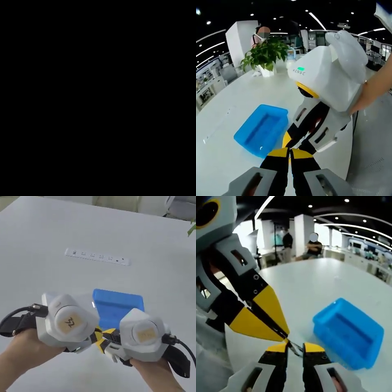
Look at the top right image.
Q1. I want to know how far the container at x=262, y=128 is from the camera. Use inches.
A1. 11.2 inches

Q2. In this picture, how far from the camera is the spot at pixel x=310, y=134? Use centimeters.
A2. 12.0 centimeters

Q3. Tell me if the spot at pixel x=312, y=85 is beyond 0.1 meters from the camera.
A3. no

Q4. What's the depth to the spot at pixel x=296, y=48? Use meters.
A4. 1.676 meters

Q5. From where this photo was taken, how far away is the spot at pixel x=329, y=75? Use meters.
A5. 0.063 meters

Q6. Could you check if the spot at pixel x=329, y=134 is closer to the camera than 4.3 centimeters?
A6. no

